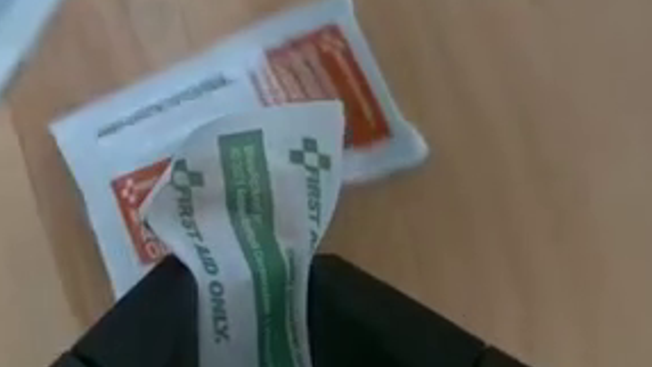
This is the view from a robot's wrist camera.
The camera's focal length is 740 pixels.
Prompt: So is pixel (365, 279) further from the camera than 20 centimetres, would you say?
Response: no

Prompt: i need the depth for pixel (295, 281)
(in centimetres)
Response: Around 10.6 centimetres.

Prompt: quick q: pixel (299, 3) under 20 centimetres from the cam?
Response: yes

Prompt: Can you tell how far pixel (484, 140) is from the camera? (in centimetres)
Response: It's about 13.1 centimetres away.

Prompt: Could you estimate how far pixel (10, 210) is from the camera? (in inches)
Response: I'd estimate 4.9 inches.

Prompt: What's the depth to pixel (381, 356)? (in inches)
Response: It's roughly 3.2 inches from the lens.

